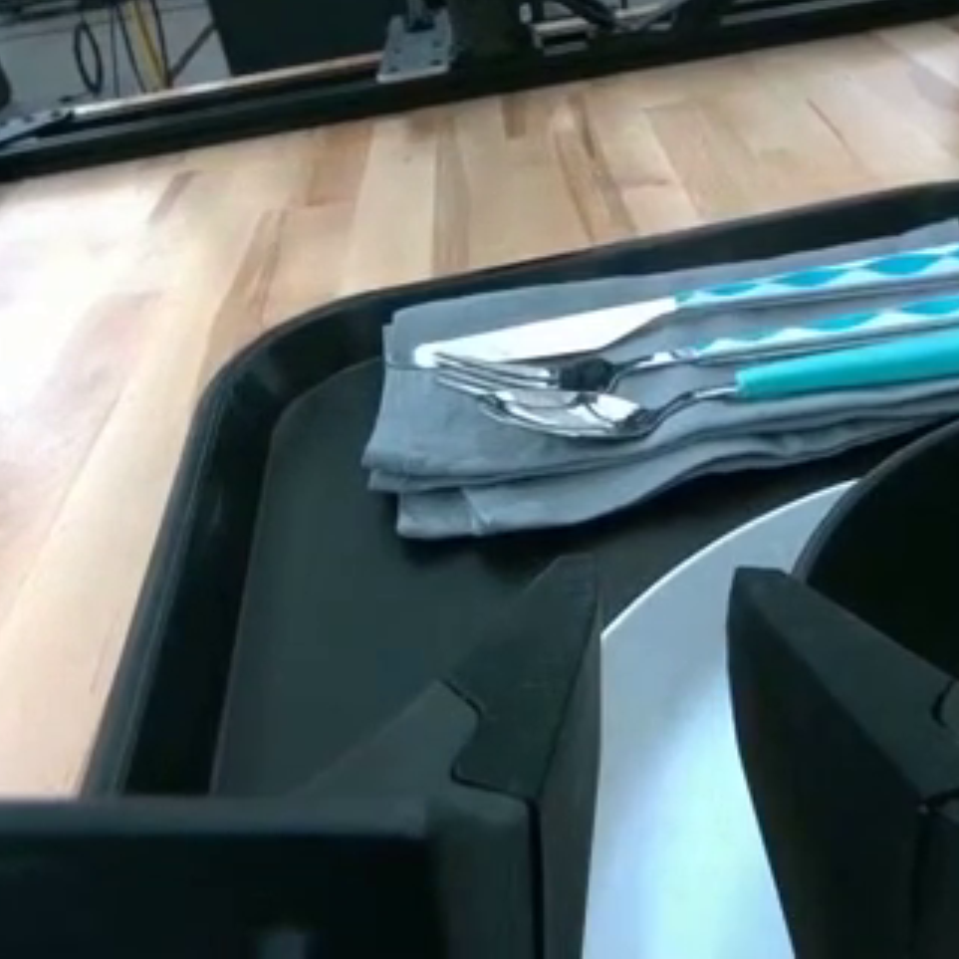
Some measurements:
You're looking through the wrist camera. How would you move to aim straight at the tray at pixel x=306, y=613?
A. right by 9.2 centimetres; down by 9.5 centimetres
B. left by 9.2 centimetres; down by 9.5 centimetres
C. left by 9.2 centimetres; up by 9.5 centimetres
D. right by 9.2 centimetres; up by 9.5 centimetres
B
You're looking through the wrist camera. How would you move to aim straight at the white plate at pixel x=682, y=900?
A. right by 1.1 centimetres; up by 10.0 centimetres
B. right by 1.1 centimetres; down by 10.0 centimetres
B
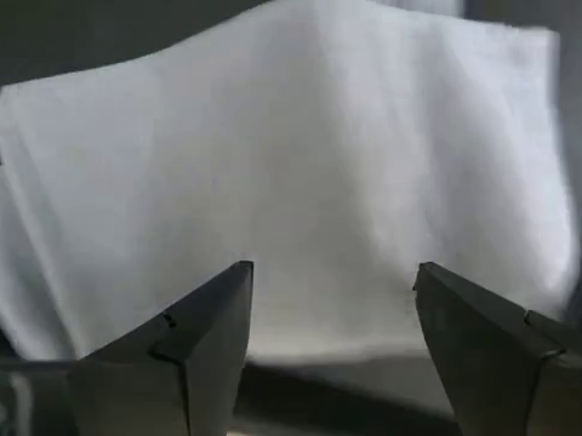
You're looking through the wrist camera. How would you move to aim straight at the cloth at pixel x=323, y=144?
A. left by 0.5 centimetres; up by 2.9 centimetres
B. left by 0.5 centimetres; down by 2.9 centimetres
A
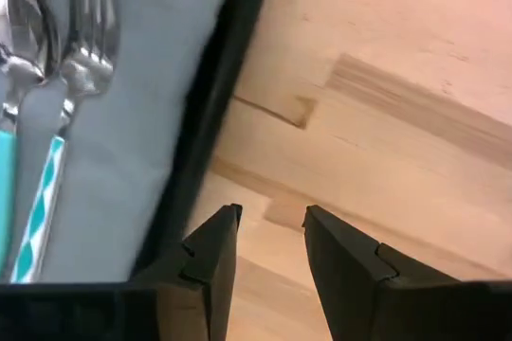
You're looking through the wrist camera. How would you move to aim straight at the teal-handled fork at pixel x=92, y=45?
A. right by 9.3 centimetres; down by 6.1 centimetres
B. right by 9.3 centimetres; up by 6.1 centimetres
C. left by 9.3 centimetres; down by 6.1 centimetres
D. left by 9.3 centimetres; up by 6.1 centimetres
D
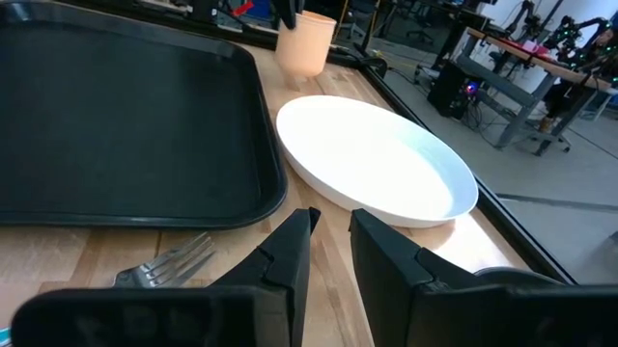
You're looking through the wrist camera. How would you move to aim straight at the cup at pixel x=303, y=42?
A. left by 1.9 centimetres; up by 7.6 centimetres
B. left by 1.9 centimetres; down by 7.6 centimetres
A
